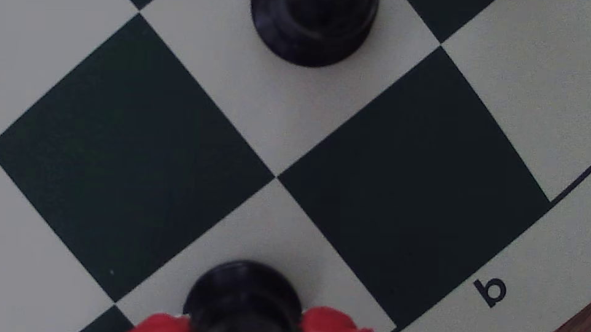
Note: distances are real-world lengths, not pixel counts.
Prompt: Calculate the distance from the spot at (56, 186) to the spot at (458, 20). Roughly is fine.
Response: 7cm

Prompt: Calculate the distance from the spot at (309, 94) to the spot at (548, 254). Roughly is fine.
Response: 5cm

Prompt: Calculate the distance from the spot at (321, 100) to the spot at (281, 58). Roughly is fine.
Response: 1cm

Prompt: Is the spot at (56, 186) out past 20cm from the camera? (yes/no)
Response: no

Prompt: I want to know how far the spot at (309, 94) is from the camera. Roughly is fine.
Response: 12cm

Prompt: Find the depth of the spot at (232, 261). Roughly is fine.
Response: 13cm

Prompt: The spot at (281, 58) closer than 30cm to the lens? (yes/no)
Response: yes

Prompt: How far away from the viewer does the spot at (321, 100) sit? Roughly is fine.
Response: 12cm

